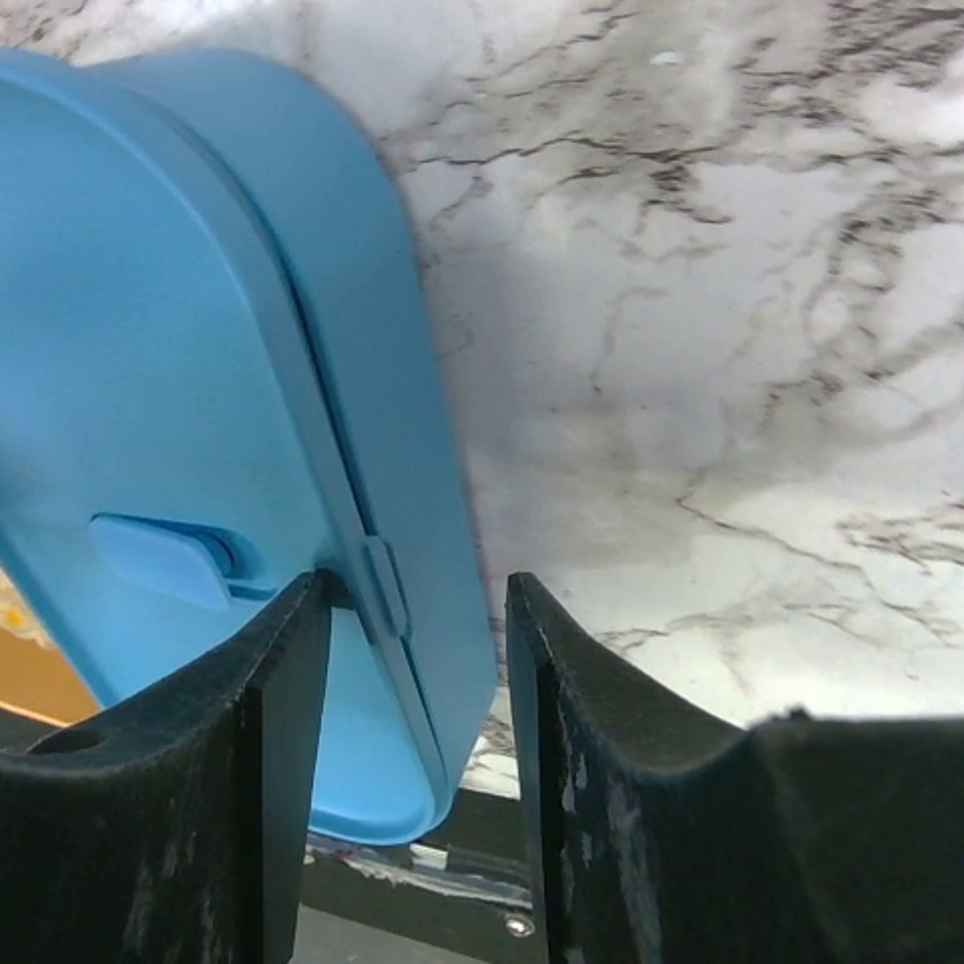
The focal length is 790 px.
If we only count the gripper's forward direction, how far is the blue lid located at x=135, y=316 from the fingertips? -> 2.1 centimetres.
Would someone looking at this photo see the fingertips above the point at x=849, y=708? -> Yes.
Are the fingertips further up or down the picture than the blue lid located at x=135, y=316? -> Down.
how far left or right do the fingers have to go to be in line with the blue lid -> Left: 4.5 centimetres.
